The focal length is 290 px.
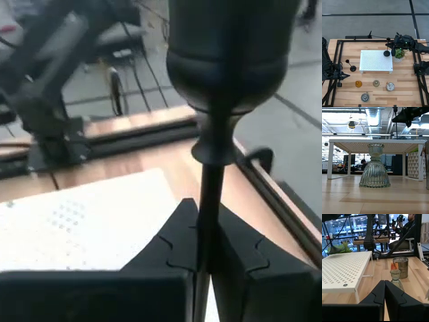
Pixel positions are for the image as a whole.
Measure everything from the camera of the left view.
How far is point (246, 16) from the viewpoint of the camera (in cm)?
6.0

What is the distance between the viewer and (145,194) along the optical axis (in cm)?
36.0

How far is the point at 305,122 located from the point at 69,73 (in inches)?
81.99

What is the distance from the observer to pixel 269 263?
0.197 feet

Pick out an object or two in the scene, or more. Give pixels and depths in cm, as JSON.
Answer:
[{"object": "cup", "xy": [227, 45], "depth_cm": 6.3}]

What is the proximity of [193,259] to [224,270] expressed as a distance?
1.5 centimetres

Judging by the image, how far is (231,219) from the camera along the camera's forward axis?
0.085 metres

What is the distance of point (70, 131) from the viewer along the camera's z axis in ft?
2.262

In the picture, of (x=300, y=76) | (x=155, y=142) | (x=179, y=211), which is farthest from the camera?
(x=300, y=76)

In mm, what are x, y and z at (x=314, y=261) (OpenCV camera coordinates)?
(222, 146, 409)

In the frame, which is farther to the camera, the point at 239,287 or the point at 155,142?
the point at 155,142

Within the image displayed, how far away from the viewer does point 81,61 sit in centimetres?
57.6

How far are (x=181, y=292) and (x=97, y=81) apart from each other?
3120 mm

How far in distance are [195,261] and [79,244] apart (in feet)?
0.886

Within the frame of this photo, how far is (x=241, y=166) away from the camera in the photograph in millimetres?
590

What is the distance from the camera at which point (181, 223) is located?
0.083m

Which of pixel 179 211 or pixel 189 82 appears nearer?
pixel 189 82

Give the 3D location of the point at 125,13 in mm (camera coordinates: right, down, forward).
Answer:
(-67, -282, 561)
